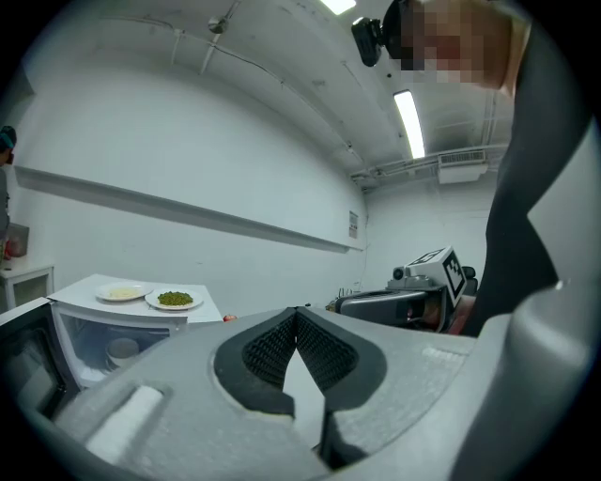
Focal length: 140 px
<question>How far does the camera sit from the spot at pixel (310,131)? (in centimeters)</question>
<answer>199.2 centimeters</answer>
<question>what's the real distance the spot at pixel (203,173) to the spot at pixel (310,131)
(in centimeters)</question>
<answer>180.2 centimeters</answer>
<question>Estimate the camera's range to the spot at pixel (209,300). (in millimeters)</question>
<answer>367 millimeters</answer>
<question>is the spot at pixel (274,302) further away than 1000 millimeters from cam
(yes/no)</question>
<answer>yes</answer>
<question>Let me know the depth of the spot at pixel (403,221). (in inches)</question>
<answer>110.9 inches</answer>
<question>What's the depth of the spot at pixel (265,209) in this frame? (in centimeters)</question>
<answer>152.8 centimeters</answer>
